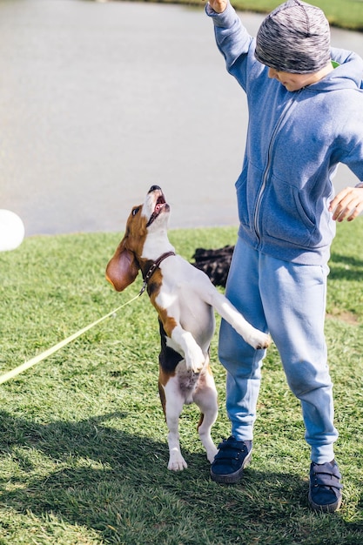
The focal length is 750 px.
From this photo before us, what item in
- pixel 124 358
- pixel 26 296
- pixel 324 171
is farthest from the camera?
pixel 26 296

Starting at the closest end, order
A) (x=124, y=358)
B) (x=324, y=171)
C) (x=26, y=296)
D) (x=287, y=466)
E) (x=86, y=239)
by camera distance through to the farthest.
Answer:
(x=324, y=171) < (x=287, y=466) < (x=124, y=358) < (x=26, y=296) < (x=86, y=239)

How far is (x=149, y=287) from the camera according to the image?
10.9ft

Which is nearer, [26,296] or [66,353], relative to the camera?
[66,353]

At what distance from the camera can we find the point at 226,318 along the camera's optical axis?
3.17 meters

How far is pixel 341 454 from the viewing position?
3764 mm

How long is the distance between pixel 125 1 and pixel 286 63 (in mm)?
23645

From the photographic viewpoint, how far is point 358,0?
1251 inches

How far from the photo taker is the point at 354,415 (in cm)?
418

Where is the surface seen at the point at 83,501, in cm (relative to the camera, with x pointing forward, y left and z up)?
(329, 43, -100)

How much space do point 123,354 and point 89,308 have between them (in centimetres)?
82

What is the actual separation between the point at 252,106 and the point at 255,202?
405mm

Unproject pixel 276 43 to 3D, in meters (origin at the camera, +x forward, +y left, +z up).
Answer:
(2.74, -0.35, 0.83)

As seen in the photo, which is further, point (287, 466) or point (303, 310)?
point (287, 466)

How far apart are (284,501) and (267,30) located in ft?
6.58

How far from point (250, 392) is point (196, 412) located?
30.1 inches

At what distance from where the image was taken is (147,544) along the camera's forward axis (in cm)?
303

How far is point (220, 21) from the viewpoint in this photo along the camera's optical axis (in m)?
3.09

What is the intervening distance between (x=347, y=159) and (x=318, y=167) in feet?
0.40

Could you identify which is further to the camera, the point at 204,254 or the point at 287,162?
the point at 204,254

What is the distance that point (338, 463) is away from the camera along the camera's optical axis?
3680mm

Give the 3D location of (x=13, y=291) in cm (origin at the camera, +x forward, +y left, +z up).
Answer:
(583, 130, -15)

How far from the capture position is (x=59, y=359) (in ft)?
15.5
